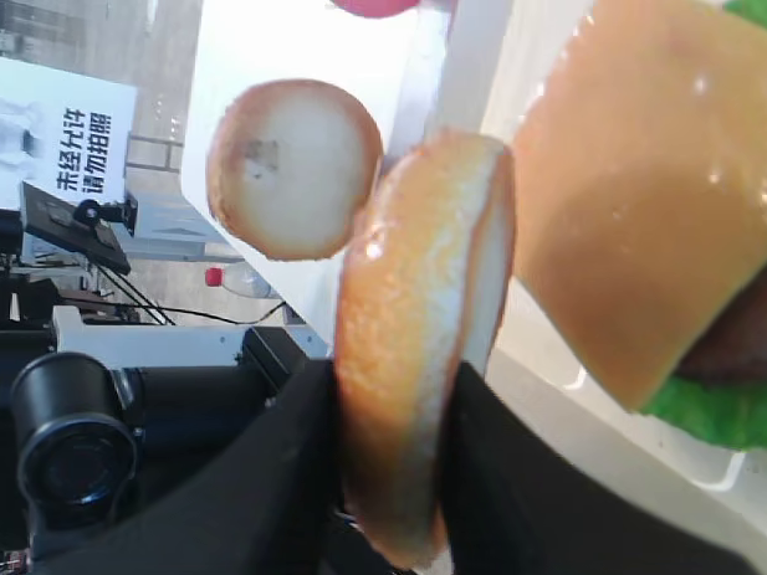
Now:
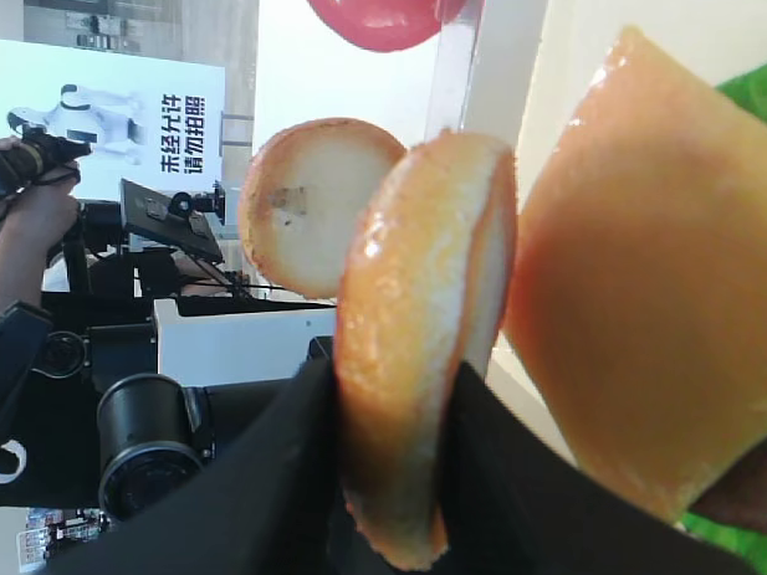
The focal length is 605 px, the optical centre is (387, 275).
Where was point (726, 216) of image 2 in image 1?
[713, 102]
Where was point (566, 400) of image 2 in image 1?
[556, 292]
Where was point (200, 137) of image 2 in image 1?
[103, 156]
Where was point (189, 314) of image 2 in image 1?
[93, 323]
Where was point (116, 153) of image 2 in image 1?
[7, 165]
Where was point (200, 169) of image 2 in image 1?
[100, 189]
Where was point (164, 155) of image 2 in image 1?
[62, 172]
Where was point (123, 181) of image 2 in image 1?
[23, 184]
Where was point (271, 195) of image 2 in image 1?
[245, 146]
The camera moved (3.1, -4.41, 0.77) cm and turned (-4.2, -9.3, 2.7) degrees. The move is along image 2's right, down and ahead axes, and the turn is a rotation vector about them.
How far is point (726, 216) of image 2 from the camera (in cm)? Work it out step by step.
Match in image 1: (713, 102)
Lens distortion: small
Without the rotation = (713, 102) rotated by (4.2, 9.3, -2.7) degrees = (853, 10)
Disparity in y = 10 - 216 = -206 px
Pixels from centre = 10 - 275 = -265 px
Depth = (focal length · move down - pixels from centre · move ahead) / disparity = (605 · (-4.41) - (-265) · 0.77) / (-206) = (-2668.05 - (-204.05)) / (-206) = -2464 / (-206) = 12.0 cm
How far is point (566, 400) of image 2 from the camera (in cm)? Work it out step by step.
Match in image 1: (556, 292)
Lens distortion: small
Without the rotation = (556, 292) rotated by (4.2, 9.3, -2.7) degrees = (668, 236)
Disparity in y = 236 - 400 = -164 px
Pixels from centre = 236 - 275 = -39 px
Depth = (focal length · move down - pixels from centre · move ahead) / disparity = (605 · (-4.41) - (-39) · 0.77) / (-164) = (-2668.05 - (-30.03)) / (-164) = -2638.02 / (-164) = 16.1 cm
